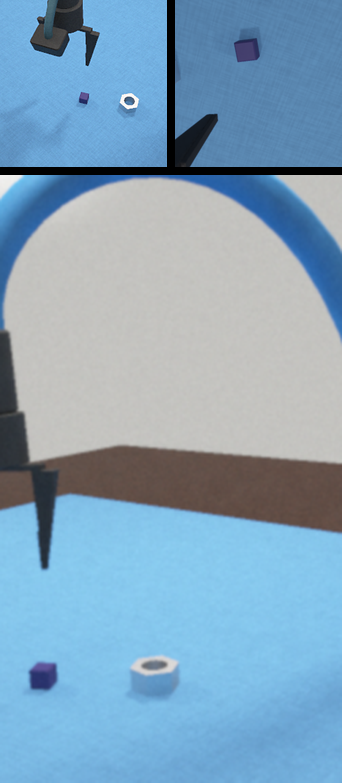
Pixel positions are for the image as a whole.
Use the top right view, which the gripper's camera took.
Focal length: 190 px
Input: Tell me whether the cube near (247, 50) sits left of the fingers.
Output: yes
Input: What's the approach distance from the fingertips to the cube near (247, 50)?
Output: Approximately 8.4 centimeters.
